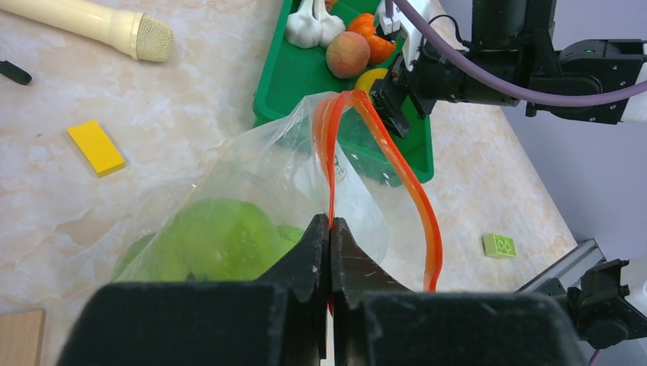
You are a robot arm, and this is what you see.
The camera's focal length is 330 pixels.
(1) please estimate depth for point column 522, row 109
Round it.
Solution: Maybe 75 cm.
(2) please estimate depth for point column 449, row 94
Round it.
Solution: Maybe 37 cm.
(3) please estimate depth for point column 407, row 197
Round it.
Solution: Maybe 48 cm.
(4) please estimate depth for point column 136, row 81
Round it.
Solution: Maybe 36 cm.
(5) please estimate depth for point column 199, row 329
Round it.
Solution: Maybe 3 cm.
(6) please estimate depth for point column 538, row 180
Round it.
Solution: Maybe 69 cm.
